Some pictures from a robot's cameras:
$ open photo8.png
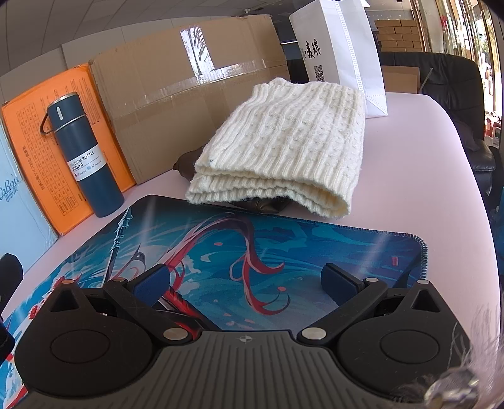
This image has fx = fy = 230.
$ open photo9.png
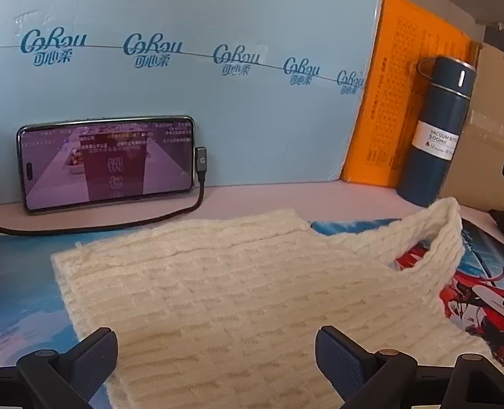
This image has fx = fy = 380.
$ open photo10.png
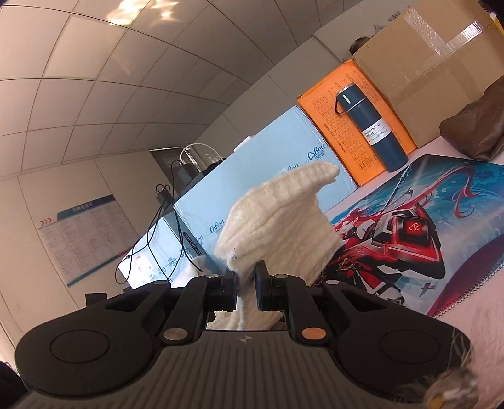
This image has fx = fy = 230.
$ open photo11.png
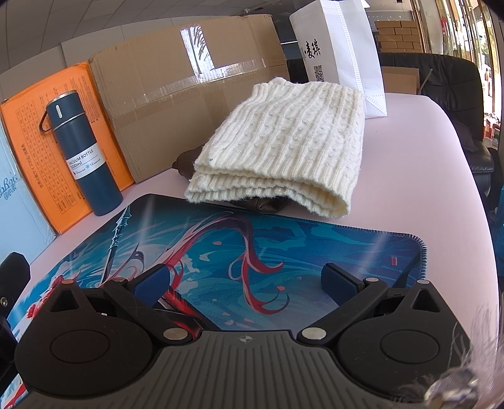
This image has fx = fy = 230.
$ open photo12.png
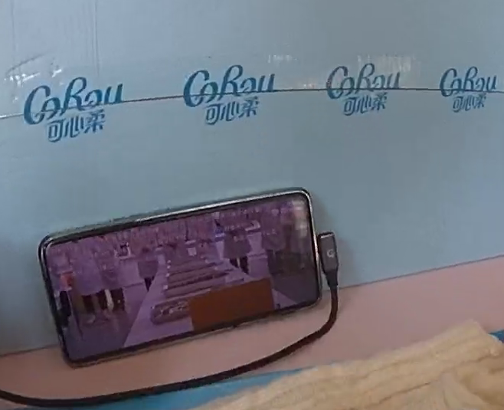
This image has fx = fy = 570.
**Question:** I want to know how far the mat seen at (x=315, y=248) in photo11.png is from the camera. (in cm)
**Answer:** 17.5

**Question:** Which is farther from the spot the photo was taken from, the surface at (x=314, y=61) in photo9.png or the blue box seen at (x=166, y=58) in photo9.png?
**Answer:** surface at (x=314, y=61) in photo9.png

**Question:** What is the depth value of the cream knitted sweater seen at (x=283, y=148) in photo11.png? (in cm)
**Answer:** 21.6

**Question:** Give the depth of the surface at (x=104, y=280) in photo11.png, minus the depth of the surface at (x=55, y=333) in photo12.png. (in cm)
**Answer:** -10.7

